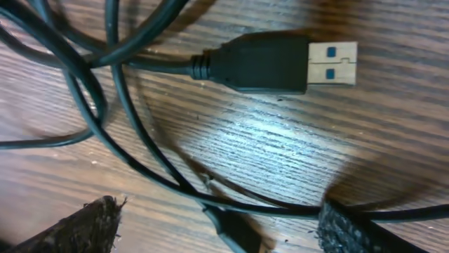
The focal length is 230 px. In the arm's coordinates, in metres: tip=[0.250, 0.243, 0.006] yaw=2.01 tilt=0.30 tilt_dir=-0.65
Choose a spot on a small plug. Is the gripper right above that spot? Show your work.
Small plug: pixel (235, 232)
Spot straight below the gripper: (231, 182)
Error right in the image ≈ 0.005 m
Error up in the image ≈ -0.027 m
Image right, in the arm's axes = (cos(yaw), sin(yaw)) = (cos(2.01), sin(2.01)) = (-0.425, 0.905)
Image up, in the arm's axes = (-sin(yaw), cos(yaw)) = (-0.905, -0.425)
Move = error right × image right + error up × image up = 0.005 × (-0.425, 0.905) + (-0.027) × (-0.905, -0.425) = (0.022, 0.016) m
Goal = tip + move = (0.250, 0.243) + (0.022, 0.016) = (0.272, 0.259) m
Distance to move = √(0.022² + 0.016²) = 0.027 m
Lined up (within 0.02 m)? 0.027 ≥ 0.02, so no
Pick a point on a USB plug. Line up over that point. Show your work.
USB plug: pixel (281, 63)
Spot straight below the gripper: (231, 182)
Error right in the image ≈ 0.015 m
Error up in the image ≈ 0.060 m
Image right, in the arm's axes = (cos(yaw), sin(yaw)) = (cos(2.01), sin(2.01)) = (-0.425, 0.905)
Image up, in the arm's axes = (-sin(yaw), cos(yaw)) = (-0.905, -0.425)
Move = error right × image right + error up × image up = 0.015 × (-0.425, 0.905) + 0.060 × (-0.905, -0.425) = (-0.061, -0.012) m
Goal = tip + move = (0.250, 0.243) + (-0.061, -0.012) = (0.189, 0.231) m
Distance to move = √((-0.061)² + (-0.012)²) = 0.062 m
Lined up before the move (within 0.02 m)? 0.062 ≥ 0.02, so no
